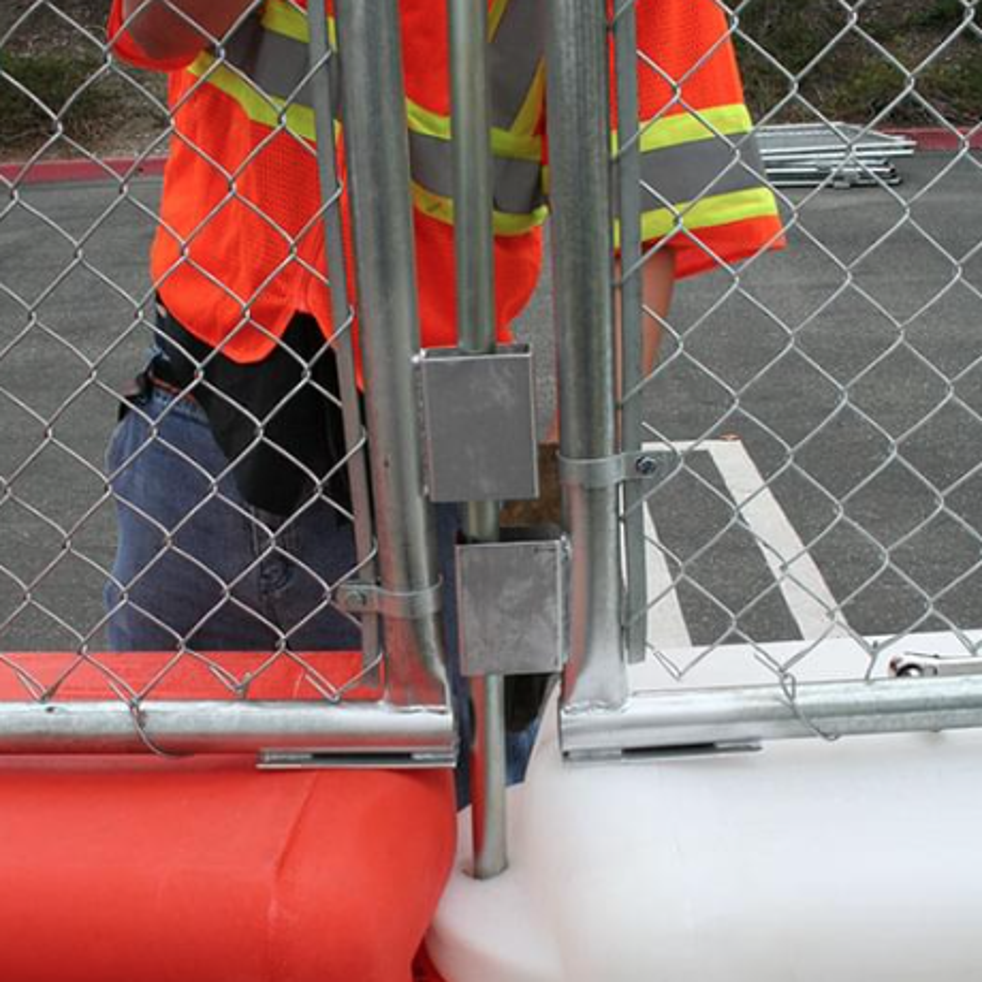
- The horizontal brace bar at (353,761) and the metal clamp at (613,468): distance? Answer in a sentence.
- The metal clamp at (613,468) lies at a distance from the horizontal brace bar at (353,761) of about 0.32 m.
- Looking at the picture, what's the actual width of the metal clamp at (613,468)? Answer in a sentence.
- The width across the metal clamp at (613,468) works out to 0.02 m.
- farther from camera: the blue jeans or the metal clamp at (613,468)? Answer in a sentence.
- For the blue jeans versus the metal clamp at (613,468), the deeper object is the blue jeans.
